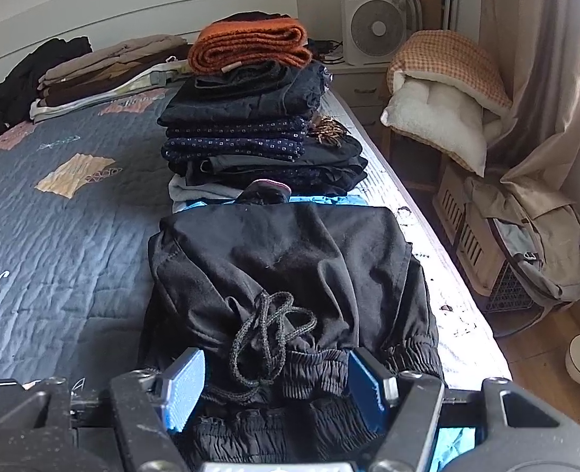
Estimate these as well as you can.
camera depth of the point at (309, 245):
37.8 cm.
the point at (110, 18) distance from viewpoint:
147.1 cm.
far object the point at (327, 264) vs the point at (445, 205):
The point at (445, 205).
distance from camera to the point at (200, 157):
58.9 cm.
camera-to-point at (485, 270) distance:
89.3 cm.
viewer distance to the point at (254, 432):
27.1 cm.
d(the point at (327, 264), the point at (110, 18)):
175.3 cm.
